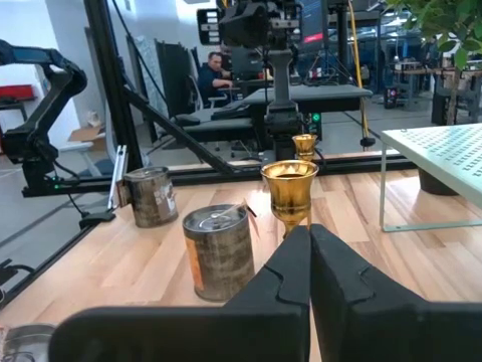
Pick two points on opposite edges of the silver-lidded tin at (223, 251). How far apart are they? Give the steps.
Actual size ≈ 6.8 cm
Endpoints: (190, 257), (251, 247)
Size in pixels = √((251 − 190)² + (257 − 247)²) = 62 px
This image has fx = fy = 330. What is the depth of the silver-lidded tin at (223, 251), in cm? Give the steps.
Distance = focal length × actual size ÷ size in pixels = 330 × 6.8 ÷ 62 = 36.2 cm
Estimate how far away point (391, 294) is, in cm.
6.2
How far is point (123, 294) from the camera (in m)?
0.399
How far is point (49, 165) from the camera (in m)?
0.767
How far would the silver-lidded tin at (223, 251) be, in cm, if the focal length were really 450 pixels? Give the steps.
Distance = focal length × actual size ÷ size in pixels = 450 × 6.8 ÷ 62 = 49.4 cm
